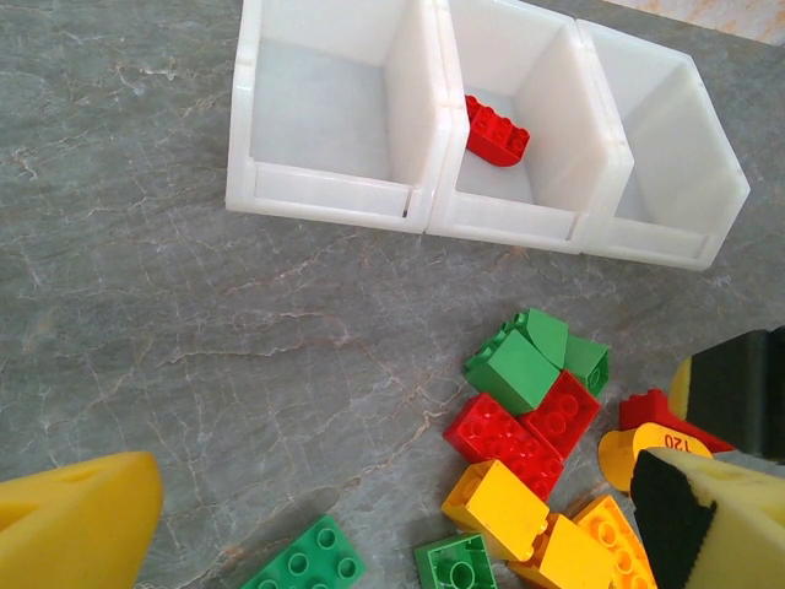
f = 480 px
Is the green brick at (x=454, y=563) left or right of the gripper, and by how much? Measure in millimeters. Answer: 31 millimeters to the right
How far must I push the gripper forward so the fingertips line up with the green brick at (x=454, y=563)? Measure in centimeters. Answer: about 9 centimeters
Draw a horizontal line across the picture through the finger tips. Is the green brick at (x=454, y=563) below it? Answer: yes
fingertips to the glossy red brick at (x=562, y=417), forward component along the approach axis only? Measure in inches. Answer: about 6 inches
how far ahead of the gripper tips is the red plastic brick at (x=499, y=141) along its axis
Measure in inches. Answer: about 12 inches
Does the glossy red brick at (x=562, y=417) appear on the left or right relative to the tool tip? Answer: right
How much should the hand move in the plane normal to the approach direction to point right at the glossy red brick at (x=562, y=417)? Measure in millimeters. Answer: 102 millimeters to the right, then 120 millimeters down
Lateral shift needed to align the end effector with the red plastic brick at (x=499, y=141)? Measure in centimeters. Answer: 8 centimeters to the right
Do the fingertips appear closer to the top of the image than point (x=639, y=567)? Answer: yes
